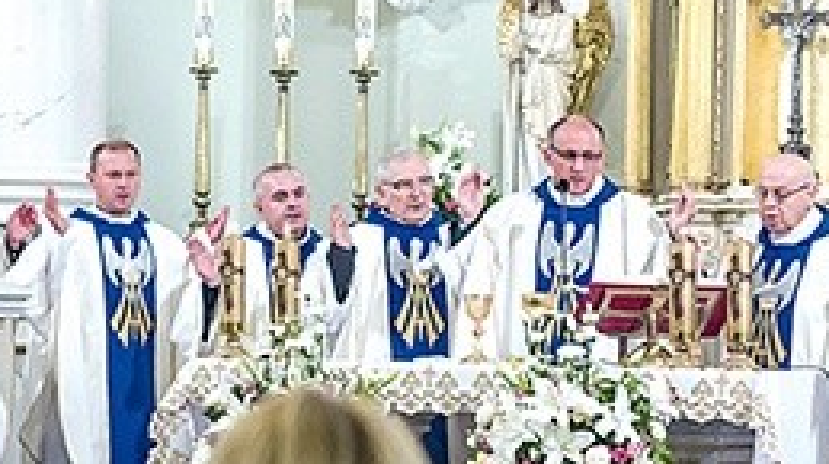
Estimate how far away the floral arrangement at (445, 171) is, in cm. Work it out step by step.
Endpoints: (439, 124), (463, 224)
Real size ≈ 37.9 cm
Size in the image = √((463 - 439)² + (224 - 124)²) = 103 px
Focal length ≈ 3490 px
Distance = focal length × real size / size in the image = 3490 × 37.9 / 103 = 1284.2 cm
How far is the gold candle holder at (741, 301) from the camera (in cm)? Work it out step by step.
Endpoints: (740, 238), (743, 361)
Real size ≈ 36.5 cm
Size in the image = √((743 - 740)² + (361 - 238)²) = 123 px
Distance = focal length × real size / size in the image = 3490 × 36.5 / 123 = 1035.7 cm
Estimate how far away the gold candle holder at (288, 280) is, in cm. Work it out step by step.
Endpoints: (289, 231), (287, 328)
Real size ≈ 30.8 cm
Size in the image = √((289 - 287)² + (328 - 231)²) = 97 px
Distance = focal length × real size / size in the image = 3490 × 30.8 / 97 = 1108.2 cm
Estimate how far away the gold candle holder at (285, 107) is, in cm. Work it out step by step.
Endpoints: (283, 65), (283, 163)
Real size ≈ 36.1 cm
Size in the image = 163 - 65 = 98 px
Distance = focal length × real size / size in the image = 3490 × 36.1 / 98 = 1285.6 cm
